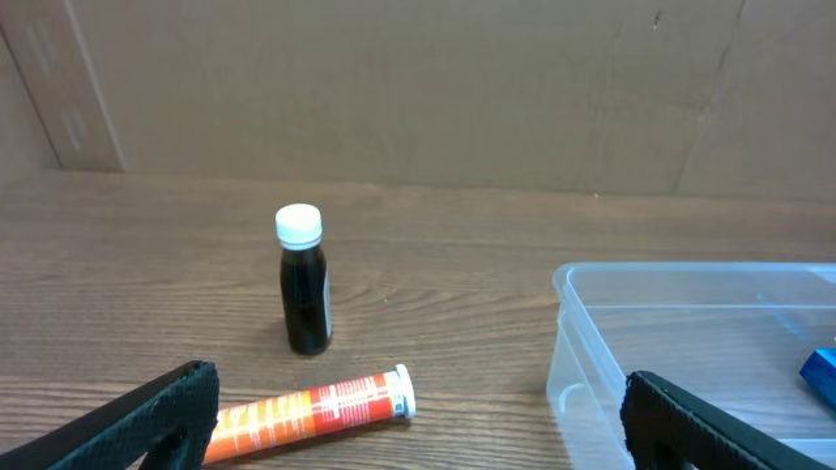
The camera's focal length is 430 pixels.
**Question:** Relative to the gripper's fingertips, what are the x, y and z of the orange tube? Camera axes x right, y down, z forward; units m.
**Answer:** (-0.084, 0.075, 0.152)

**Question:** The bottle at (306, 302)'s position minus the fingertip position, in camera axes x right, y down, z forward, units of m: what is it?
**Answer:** (-0.080, 0.012, 0.205)

